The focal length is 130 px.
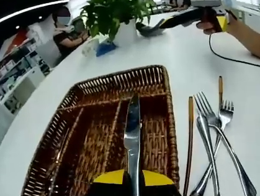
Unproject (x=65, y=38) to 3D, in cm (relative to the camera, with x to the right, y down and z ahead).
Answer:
(-67.7, -64.0, 116.8)

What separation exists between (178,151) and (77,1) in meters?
5.478

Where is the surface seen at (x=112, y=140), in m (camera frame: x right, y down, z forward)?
(-0.024, 0.058, 0.173)

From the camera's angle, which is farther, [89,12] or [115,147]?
[89,12]

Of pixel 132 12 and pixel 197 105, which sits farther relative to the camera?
pixel 132 12

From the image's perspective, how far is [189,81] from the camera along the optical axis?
0.281 meters

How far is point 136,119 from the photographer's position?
0.485 ft

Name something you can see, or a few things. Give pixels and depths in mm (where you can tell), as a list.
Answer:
- table knife (132, 132): 135 mm
- potted plant (115, 10): 471 mm
- wicker cutlery basket (68, 132)

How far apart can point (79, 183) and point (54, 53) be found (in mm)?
1621

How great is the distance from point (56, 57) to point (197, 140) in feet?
5.509

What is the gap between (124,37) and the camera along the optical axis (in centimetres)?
60.6

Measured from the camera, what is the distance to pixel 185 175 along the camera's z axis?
141 millimetres

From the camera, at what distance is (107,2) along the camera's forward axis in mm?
473

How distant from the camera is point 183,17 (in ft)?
0.883

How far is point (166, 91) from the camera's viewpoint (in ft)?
0.657

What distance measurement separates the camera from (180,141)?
0.183 meters

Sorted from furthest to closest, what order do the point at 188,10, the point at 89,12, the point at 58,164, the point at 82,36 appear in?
the point at 82,36, the point at 89,12, the point at 188,10, the point at 58,164

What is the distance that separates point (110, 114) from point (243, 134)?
241 mm
